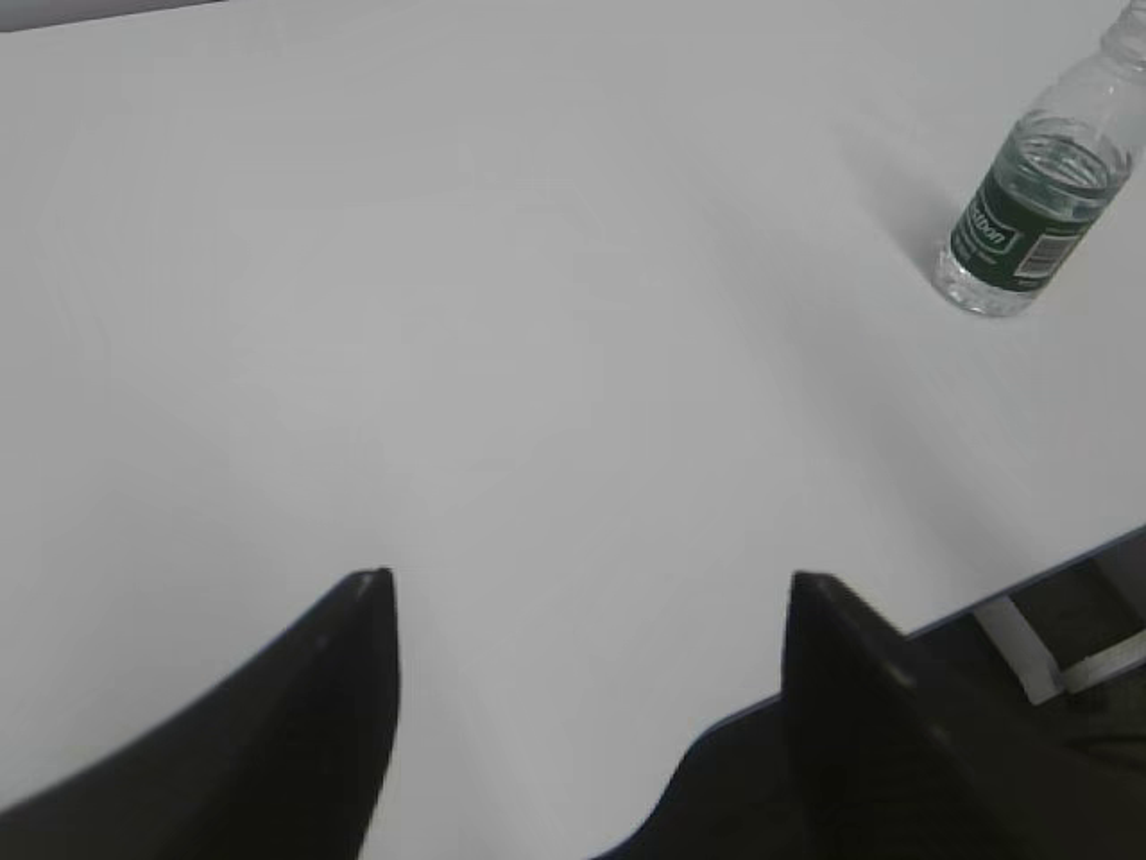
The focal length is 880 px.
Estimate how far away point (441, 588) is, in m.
0.38
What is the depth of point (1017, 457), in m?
0.45
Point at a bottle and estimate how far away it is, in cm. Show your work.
Position in the image: (1028, 224)
Opposite edges: (1014, 126), (1111, 202)
Size in the image = sqrt((1111 - 1014)^2 + (202 - 126)^2) = 123 px
Real size: about 5.9 cm
Depth = focal length * real size / size in the image = 880 * 5.9 / 123 = 42.2 cm
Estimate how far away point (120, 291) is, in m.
0.46
